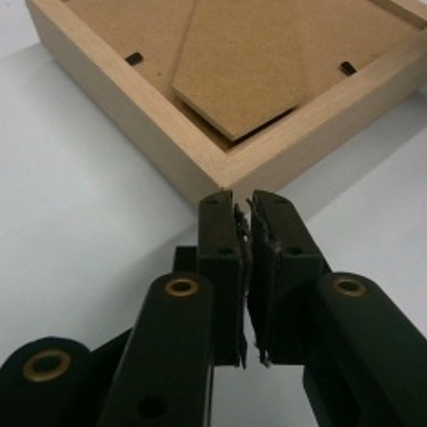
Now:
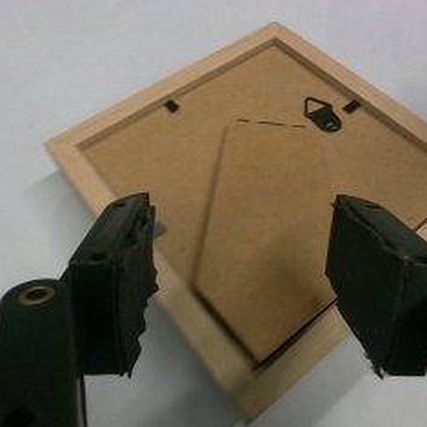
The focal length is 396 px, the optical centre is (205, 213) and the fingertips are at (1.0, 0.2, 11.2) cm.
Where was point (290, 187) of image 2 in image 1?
[261, 24]
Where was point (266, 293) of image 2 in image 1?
[239, 93]
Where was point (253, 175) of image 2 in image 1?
[226, 16]
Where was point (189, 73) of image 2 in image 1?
out of view
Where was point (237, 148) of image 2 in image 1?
out of view
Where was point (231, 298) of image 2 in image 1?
[205, 95]
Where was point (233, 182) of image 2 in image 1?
[208, 20]
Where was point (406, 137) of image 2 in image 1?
out of view
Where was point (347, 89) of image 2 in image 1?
out of view
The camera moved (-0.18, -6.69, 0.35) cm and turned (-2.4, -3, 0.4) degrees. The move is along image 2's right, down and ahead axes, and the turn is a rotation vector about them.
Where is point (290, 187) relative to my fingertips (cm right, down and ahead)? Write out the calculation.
Match in image 1: (261, 24)
Lens distortion: small
Corrected for the turn = (261, 24) rotated by (2.4, 3, -0.4) degrees = (282, 1)
Parallax in y = 1 - 187 = -186 px
Pixels from centre = 1 - 213 = -212 px
Depth = (focal length · move down - pixels from centre · move ahead) / parallax = (396 · (-6.69) - (-212) · 0.35) / (-186) = (-2649.24 - (-74.2)) / (-186) = -2575.04 / (-186) = 13.8 cm
Right of the camera = (x - centre x) · depth / focal length = (290 - 205) · 13.8 / 396 = 3.0 cm
Down from the camera = (y - centre y) · depth / focal length = (187 - 213) · 13.8 / 396 = -0.9 cm
Offset = (right, down, depth) - fingertips = (3.0, -0.9, 13.8) - (1.0, 0.2, 11.2) = (2.0, -1.1, 2.6) cm
Would closing now pinch that exact spot? no
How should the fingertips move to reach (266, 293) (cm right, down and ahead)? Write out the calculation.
Match in image 1: (239, 93)
Lens distortion: small
Corrected for the turn = (239, 93) rotated by (2.4, 3, -0.4) degrees = (260, 74)
Parallax in y = 74 - 293 = -219 px
Pixels from centre = 74 - 213 = -139 px
Depth = (focal length · move down - pixels from centre · move ahead) / parallax = (396 · (-6.69) - (-139) · 0.35) / (-219) = (-2649.24 - (-48.65)) / (-219) = -2600.59 / (-219) = 11.9 cm
Right of the camera = (x - centre x) · depth / focal length = (266 - 205) · 11.9 / 396 = 1.8 cm
Down from the camera = (y - centre y) · depth / focal length = (293 - 213) · 11.9 / 396 = 2.4 cm
Offset = (right, down, depth) - fingertips = (1.8, 2.4, 11.9) - (1.0, 0.2, 11.2) = (0.8, 2.2, 0.7) cm
Would closing now pinch that exact spot? no
